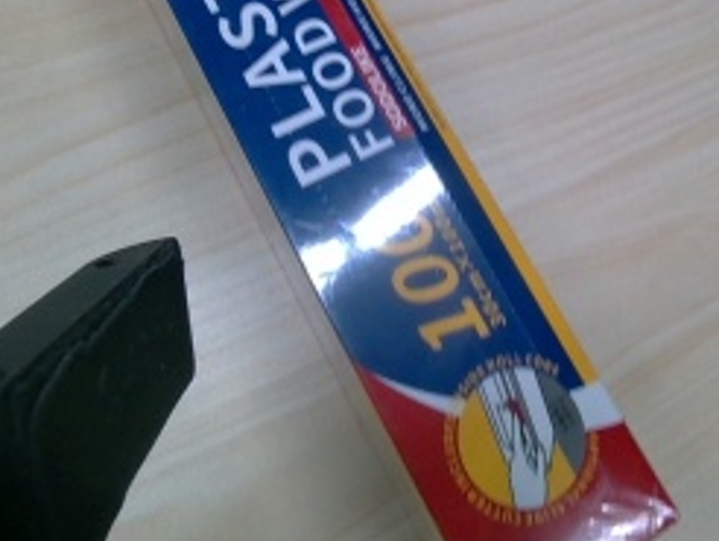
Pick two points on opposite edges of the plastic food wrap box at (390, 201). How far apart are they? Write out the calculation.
Actual span ≈ 4.7 cm
Opposite edges: (298, 254), (466, 158)
Apparent span = √((466 − 298)² + (254 − 158)²) = 193 px
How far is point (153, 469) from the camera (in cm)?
17.2
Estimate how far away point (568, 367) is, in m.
0.149
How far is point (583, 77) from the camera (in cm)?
24.0
